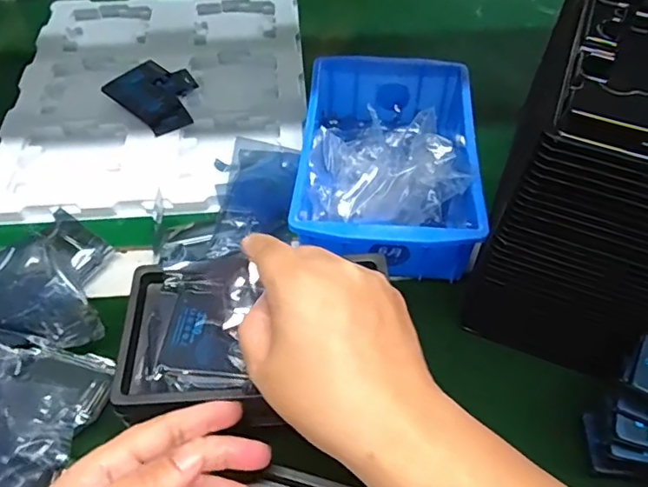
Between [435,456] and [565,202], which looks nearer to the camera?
[435,456]

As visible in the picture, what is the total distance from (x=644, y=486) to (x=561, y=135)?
8.44 inches

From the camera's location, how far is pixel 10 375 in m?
0.352

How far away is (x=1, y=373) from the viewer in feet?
1.147

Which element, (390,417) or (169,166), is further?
(169,166)

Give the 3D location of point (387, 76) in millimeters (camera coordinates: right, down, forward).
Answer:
(57, -150, 484)

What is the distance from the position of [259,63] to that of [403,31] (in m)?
0.197

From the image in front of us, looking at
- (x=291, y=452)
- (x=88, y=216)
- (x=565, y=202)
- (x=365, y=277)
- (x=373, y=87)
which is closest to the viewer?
(x=365, y=277)

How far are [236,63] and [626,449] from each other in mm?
478

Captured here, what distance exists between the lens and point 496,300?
36.7 centimetres

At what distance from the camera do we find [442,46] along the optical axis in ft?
2.083

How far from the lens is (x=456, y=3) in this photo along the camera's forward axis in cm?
65.0

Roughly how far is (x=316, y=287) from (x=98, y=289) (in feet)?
0.840

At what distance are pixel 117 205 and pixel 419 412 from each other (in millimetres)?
322

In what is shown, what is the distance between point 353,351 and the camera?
0.222 m

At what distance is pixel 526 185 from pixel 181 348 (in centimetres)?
21.1

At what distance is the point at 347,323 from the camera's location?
226 mm

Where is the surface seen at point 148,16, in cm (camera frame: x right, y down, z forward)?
(-20.1, -25.9, 61.6)

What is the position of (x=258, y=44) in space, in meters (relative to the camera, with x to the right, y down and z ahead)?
(-0.071, -0.213, 0.579)

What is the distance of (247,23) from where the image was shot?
618mm

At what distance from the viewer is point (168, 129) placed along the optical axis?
1.613 ft

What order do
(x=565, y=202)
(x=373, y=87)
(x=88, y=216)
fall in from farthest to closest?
1. (x=373, y=87)
2. (x=88, y=216)
3. (x=565, y=202)
